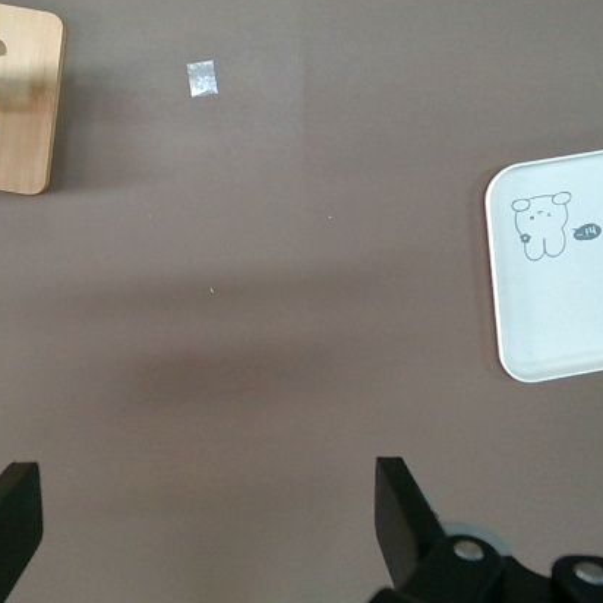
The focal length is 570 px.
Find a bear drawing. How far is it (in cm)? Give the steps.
Position in the image: (543, 214)
Opposite edges: (540, 197), (550, 256)
Apparent size = √((550 - 540)² + (256 - 197)²) = 60 px
Real size ≈ 5.9 cm
Distance = focal length · real size / apparent size = 570 · 5.9 / 60 = 56.0 cm
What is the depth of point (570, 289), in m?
0.561
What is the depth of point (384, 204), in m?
0.539
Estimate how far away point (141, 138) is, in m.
0.518
